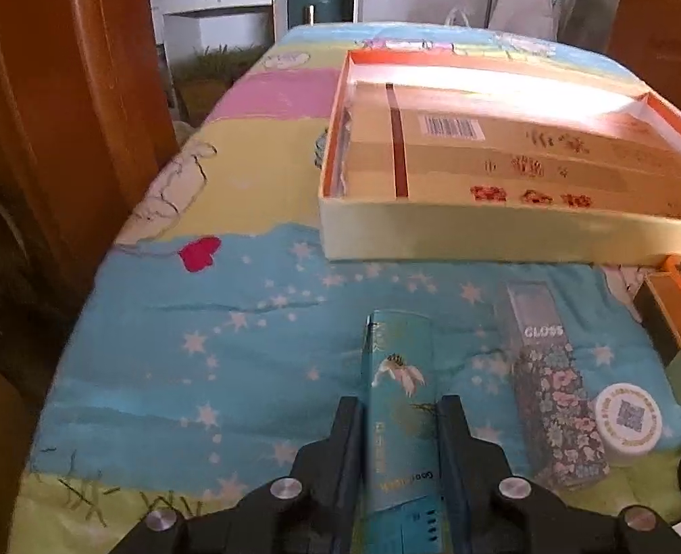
The teal flower-printed box at (398,362) sits 12.5 cm from the camera.
The floral GLOSS box at (548,383) sits 11.9 cm from the camera.
The shallow cardboard box lid at (473,234) sits 17.1 cm from the camera.
The gold box at (680,342) sits 12.5 cm from the camera.
The spot at (498,337) sits 15.3 cm from the camera.
The white round jar at (629,421) sits 11.1 cm from the camera.
The distance from the camera to the spot at (96,283) comes out to 18.3 cm.
Of the spot at (492,207) and the spot at (325,93), the one farther from the camera is the spot at (325,93).
